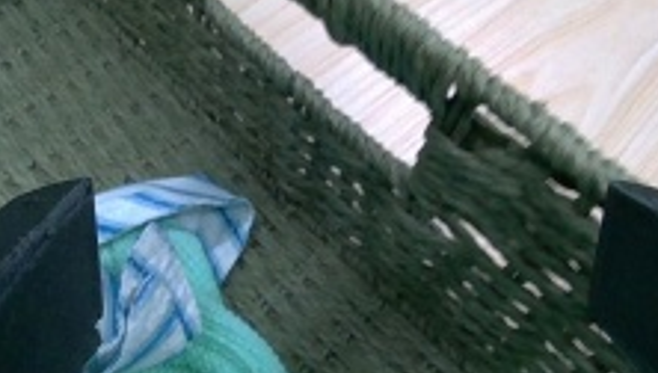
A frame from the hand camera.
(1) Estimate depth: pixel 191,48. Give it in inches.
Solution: It's roughly 8.5 in from the lens.
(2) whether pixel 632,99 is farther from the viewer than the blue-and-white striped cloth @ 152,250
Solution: yes
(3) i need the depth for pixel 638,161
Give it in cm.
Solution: Roughly 26.5 cm.
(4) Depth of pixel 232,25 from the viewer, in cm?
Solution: 18.5 cm, roughly.
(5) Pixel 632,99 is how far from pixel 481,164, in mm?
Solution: Estimated: 181 mm.
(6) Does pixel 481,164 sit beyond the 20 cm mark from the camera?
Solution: no
